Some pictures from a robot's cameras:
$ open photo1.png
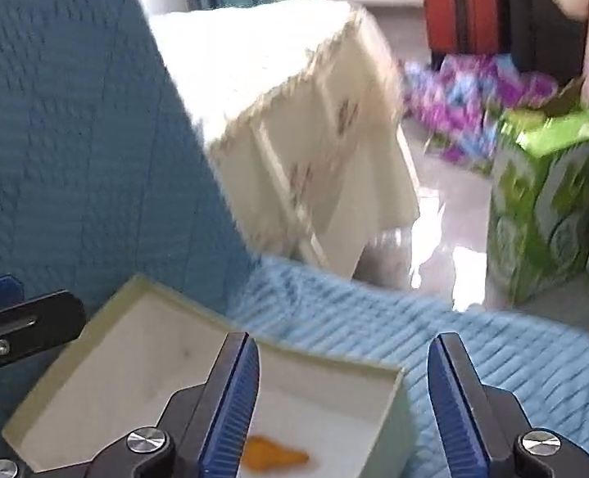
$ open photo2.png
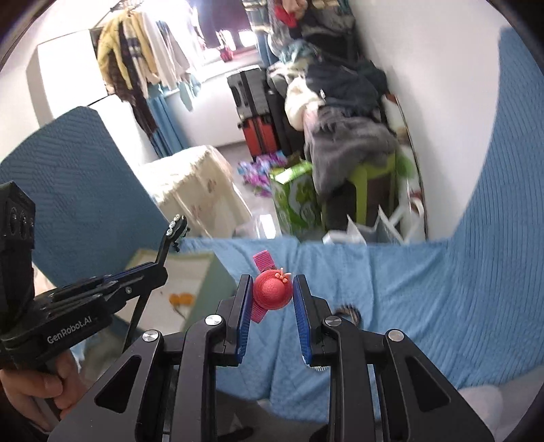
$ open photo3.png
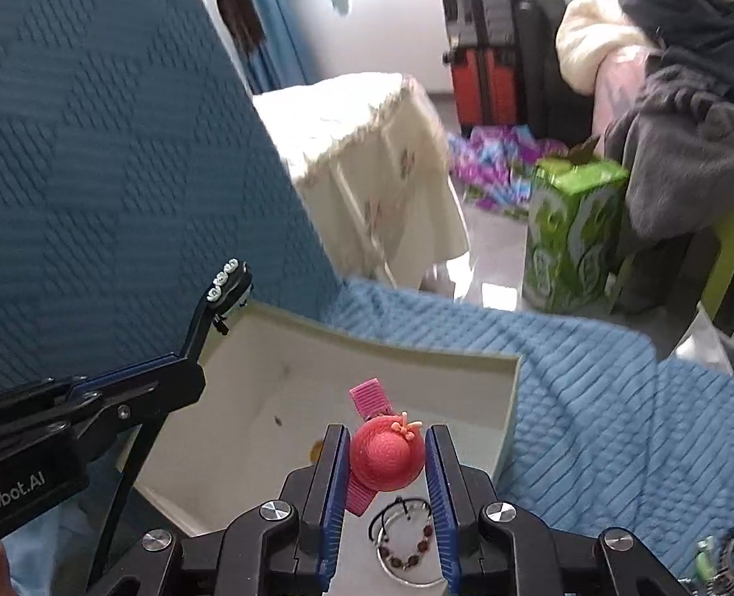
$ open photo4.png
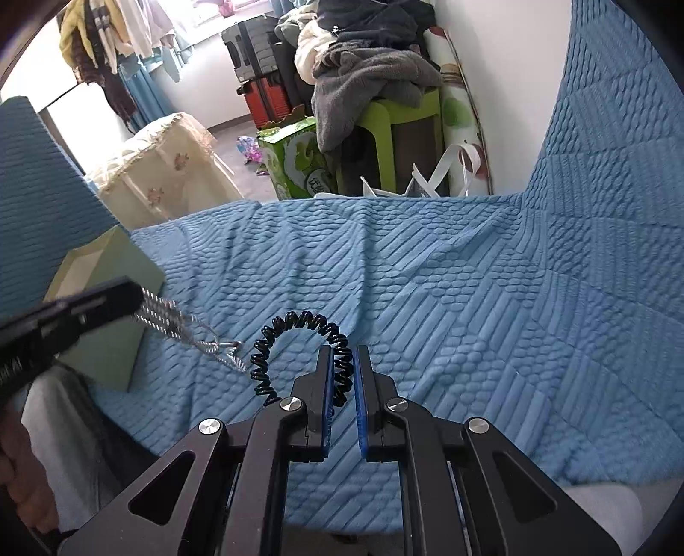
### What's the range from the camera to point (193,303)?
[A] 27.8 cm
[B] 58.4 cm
A

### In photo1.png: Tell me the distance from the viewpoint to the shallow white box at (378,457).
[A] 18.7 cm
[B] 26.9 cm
B

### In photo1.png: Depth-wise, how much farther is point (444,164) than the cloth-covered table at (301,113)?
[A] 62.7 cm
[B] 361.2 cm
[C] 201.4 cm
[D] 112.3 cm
A

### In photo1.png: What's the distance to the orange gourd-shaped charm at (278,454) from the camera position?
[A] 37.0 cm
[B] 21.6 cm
A

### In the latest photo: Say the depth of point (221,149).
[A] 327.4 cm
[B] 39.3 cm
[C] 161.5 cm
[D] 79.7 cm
C

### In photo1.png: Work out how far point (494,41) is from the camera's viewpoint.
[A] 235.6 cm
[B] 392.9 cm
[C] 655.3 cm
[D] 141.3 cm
D

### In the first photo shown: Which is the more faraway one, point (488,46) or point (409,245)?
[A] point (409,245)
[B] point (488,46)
B

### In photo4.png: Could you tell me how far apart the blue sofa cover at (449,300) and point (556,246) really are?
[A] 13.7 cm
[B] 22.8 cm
A

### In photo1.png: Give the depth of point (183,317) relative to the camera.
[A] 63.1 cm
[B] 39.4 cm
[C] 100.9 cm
B

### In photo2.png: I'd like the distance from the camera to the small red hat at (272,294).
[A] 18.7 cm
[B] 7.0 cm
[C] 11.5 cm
C

